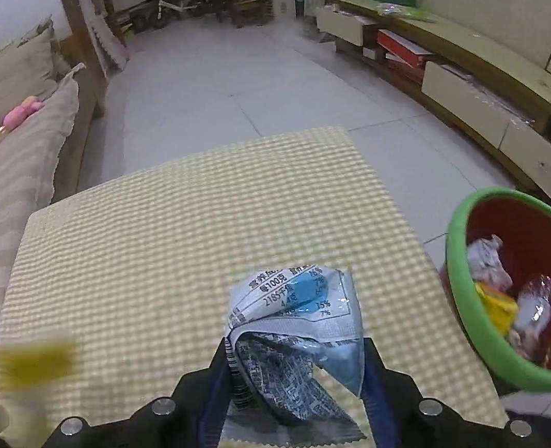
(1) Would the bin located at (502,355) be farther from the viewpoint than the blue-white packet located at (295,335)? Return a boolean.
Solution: True
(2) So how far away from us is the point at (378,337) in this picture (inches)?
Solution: 10.0
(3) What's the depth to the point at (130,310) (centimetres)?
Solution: 29.8
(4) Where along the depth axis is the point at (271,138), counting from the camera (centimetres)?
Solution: 46.2
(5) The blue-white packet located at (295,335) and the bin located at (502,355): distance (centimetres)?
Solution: 22.7
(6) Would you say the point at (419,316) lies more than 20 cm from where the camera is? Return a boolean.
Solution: True
